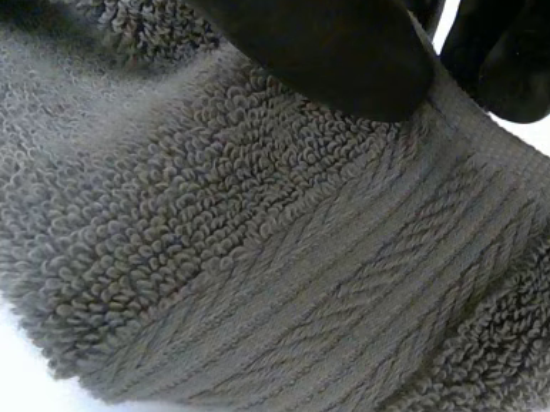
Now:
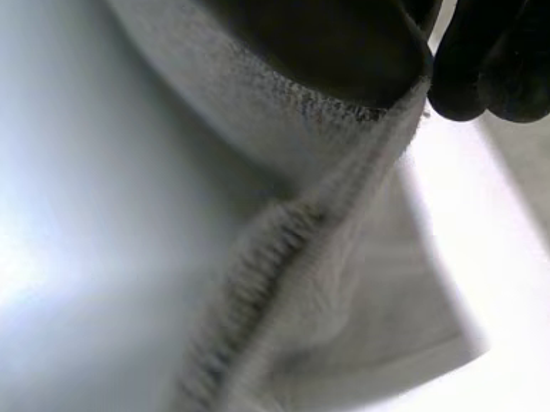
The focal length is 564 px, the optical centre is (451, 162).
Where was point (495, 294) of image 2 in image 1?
out of view
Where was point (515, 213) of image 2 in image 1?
out of view
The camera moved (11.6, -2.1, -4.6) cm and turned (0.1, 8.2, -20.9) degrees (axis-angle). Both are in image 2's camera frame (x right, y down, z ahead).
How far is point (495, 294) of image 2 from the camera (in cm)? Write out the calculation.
In image 1: out of view, so can't triangulate
Estimated depth ≈ 57.5 cm
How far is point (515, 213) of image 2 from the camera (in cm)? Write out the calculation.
In image 1: out of view, so can't triangulate
Estimated depth ≈ 66.9 cm
